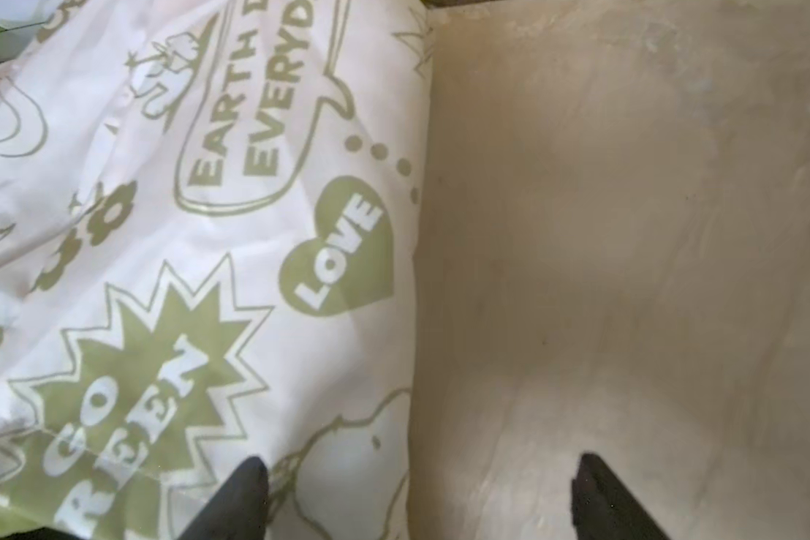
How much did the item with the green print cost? I can't tell its price from the photo.
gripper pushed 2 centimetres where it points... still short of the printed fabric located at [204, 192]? Yes
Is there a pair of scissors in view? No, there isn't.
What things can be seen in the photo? Printed fabric, a brownish surface and two dark gripper tips.
